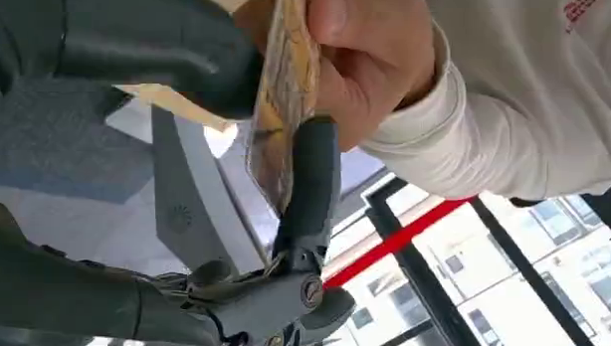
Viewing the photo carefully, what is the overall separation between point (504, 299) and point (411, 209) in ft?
3.822

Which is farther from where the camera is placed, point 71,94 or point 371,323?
point 371,323

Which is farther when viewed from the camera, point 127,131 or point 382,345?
point 382,345

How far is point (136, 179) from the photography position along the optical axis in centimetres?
204.6

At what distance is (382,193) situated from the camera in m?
4.195

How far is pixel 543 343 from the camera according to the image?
3074 mm

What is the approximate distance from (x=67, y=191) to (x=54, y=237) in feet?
1.398

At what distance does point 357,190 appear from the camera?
4044mm

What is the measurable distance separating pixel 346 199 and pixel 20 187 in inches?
111.52

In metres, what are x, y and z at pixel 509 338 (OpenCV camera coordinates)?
(1.487, 1.217, 3.198)

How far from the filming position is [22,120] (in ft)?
4.647

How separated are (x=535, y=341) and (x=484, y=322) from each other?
35.0cm

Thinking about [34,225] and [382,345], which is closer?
[34,225]

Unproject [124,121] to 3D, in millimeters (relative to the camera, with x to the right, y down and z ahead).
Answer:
(-700, -199, 1629)

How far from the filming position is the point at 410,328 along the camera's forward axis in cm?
377.8

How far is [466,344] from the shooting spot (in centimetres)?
327.3

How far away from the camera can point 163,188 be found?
143.4 centimetres
